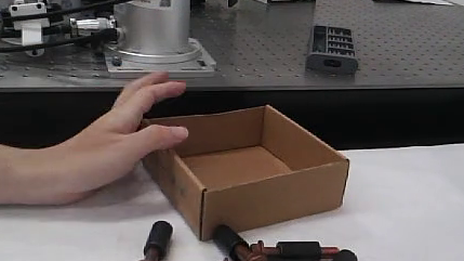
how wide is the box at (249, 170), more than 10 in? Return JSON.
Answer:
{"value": false}
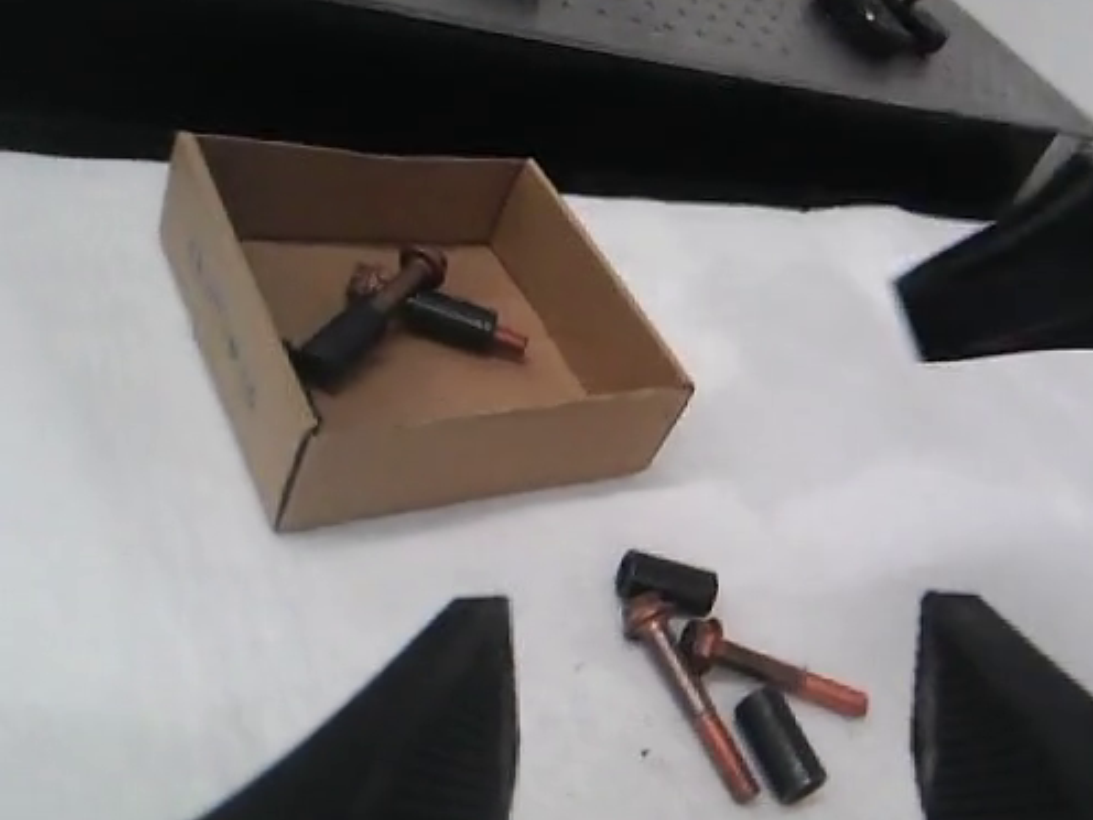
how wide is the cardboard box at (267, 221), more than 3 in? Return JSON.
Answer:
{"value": true}
